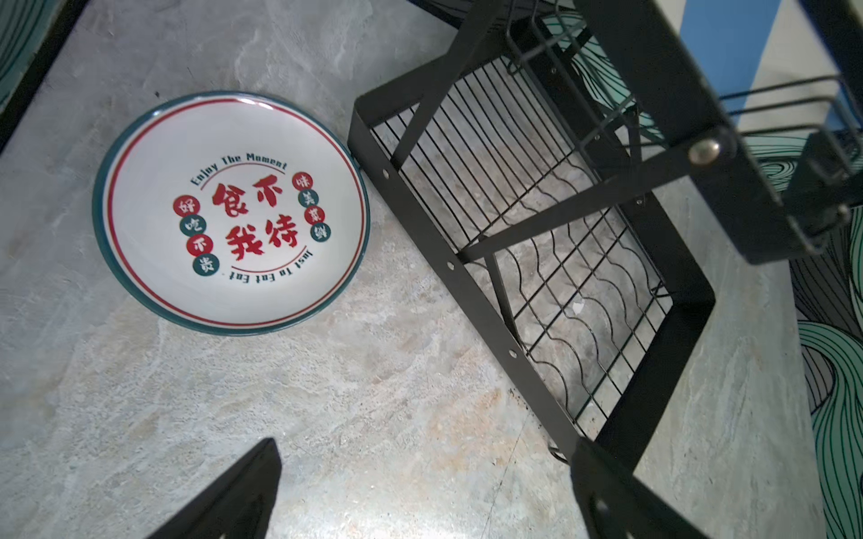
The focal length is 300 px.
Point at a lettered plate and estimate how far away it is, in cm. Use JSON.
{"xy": [232, 201], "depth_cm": 26.6}
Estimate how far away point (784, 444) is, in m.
0.501
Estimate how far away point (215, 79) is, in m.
0.284
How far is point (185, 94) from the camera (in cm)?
27.3
